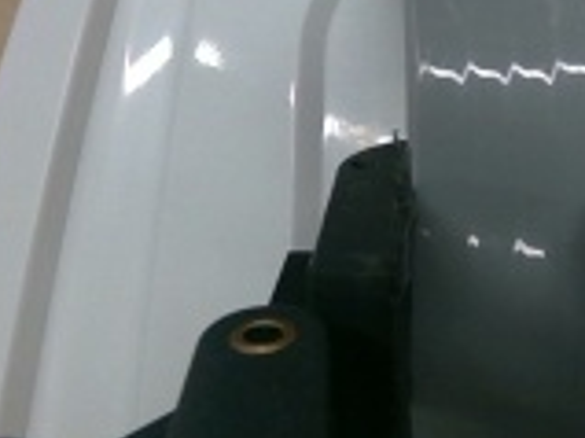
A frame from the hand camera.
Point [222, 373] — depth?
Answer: 2.7 in.
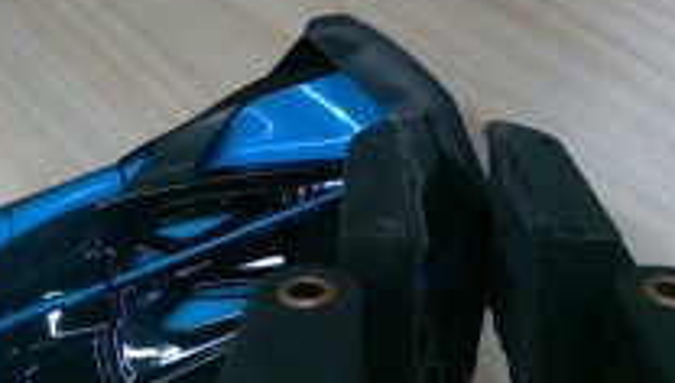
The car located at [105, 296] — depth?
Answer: 4.0 in.
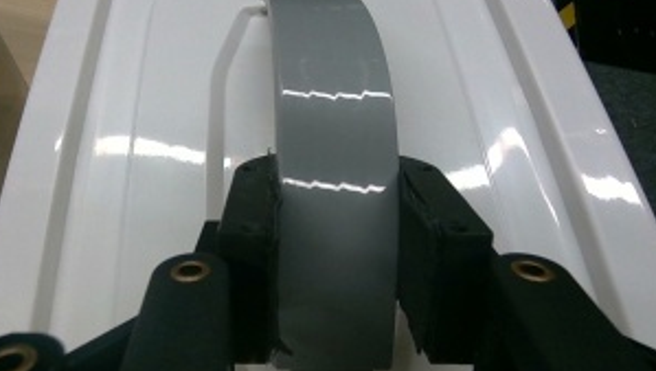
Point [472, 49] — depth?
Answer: 6.4 in.
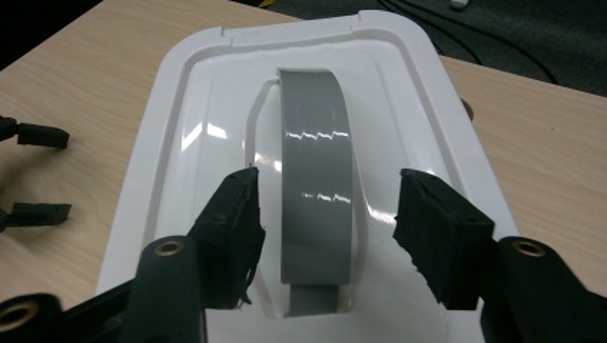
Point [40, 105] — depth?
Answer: 15.0 in.
